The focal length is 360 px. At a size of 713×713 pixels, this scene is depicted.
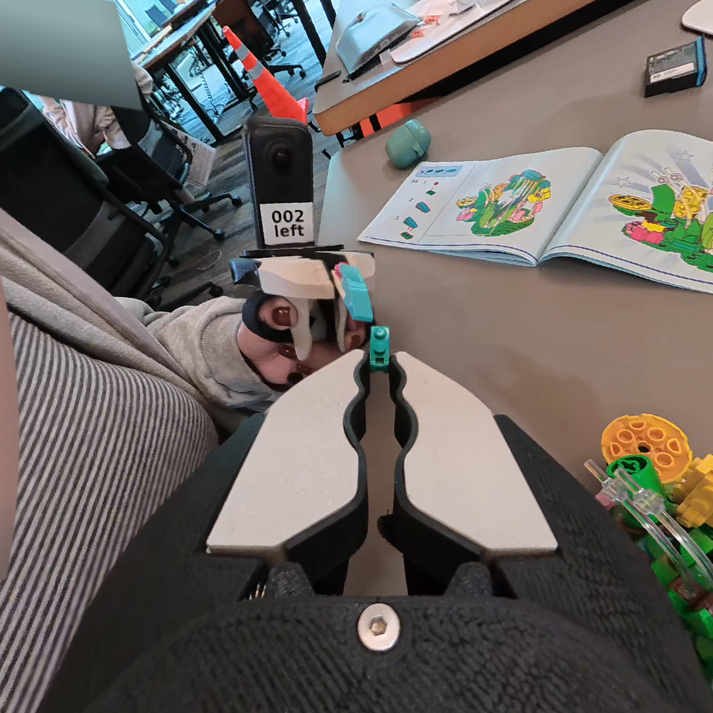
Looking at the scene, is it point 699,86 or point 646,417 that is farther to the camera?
point 699,86

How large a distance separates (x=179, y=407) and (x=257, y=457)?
232 mm

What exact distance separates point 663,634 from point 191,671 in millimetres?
66

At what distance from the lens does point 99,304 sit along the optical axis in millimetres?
281

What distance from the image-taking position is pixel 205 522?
69mm

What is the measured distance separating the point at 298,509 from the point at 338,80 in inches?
26.49

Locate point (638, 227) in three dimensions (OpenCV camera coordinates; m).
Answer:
(0.188, -0.084, 0.230)

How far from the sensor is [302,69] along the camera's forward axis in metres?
3.786

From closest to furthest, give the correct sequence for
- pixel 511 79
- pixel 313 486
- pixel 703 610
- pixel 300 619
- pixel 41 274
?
pixel 300 619 → pixel 313 486 → pixel 703 610 → pixel 41 274 → pixel 511 79

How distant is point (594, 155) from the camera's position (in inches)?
11.48

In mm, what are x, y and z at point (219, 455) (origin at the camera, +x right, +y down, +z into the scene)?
(-31, 23, 84)

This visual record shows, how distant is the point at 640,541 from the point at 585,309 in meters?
0.147

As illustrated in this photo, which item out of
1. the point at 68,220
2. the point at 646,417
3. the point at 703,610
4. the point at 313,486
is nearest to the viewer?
the point at 313,486

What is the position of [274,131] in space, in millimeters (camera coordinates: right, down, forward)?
(-51, -144, 247)

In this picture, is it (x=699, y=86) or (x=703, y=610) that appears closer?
(x=703, y=610)

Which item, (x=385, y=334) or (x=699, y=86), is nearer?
(x=385, y=334)

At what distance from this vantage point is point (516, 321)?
249 millimetres

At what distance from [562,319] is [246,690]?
0.253 meters

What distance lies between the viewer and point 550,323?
0.236 m

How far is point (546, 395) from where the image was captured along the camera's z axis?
8.25 inches

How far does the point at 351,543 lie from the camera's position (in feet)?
0.235

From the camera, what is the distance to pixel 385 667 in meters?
0.043

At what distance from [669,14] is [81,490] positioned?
651 mm
